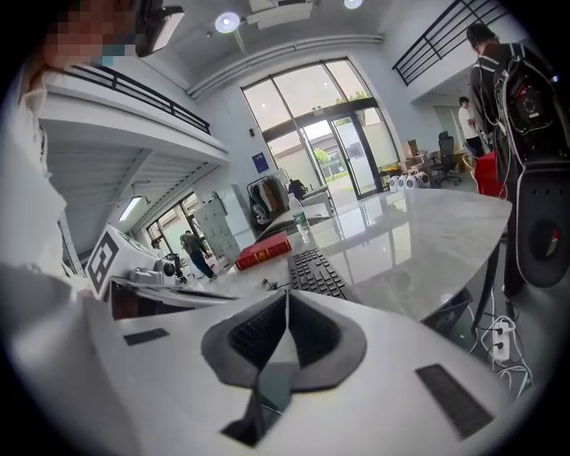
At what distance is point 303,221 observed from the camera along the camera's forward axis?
2.230ft

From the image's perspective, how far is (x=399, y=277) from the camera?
0.734ft

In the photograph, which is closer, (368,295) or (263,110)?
(368,295)

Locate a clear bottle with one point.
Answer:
[303, 223]

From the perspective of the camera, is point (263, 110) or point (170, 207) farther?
point (170, 207)

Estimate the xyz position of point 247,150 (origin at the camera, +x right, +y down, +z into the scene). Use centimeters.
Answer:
(-99.2, -188.7, 308.3)

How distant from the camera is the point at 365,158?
3.19m

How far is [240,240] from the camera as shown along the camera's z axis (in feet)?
10.30

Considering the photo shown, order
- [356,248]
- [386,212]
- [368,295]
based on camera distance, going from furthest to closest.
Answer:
[386,212] > [356,248] > [368,295]

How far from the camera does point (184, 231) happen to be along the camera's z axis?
13.254ft

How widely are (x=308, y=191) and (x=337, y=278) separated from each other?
2984mm

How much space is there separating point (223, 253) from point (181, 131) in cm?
286.4

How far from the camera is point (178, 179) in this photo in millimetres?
3063

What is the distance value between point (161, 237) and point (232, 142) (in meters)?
4.51

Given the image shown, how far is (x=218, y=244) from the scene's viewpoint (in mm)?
3284

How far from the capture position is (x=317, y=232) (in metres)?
0.67

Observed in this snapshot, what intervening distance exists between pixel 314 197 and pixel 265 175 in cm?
131.7

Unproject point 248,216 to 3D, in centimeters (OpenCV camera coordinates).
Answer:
(-91.0, -18.6, 312.5)

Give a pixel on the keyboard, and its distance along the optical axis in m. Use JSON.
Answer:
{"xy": [316, 272], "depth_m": 0.349}
